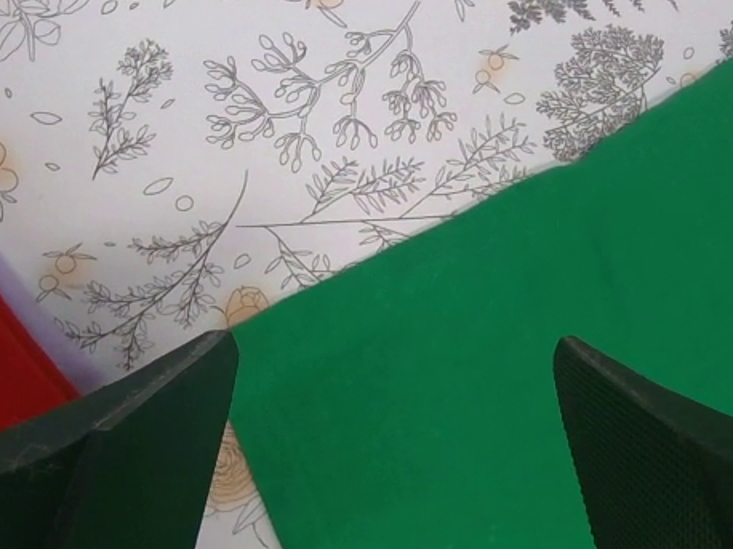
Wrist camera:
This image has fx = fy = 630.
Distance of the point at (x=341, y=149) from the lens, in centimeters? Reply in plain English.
Seen from the camera, the point at (x=341, y=149) lies at a depth of 25.1 cm.
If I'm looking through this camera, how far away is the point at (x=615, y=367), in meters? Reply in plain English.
The point at (x=615, y=367) lies at roughly 0.117 m from the camera.
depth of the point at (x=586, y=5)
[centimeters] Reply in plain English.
The estimated depth of the point at (x=586, y=5) from the camera is 27.0 cm.
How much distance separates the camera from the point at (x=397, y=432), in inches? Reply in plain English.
From the viewpoint of this photo, the point at (x=397, y=432) is 10.2 in away.
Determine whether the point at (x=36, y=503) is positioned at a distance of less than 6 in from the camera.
yes
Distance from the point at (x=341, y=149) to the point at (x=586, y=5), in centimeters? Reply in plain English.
From the point at (x=586, y=5) to the point at (x=341, y=149) it is 12.8 cm.
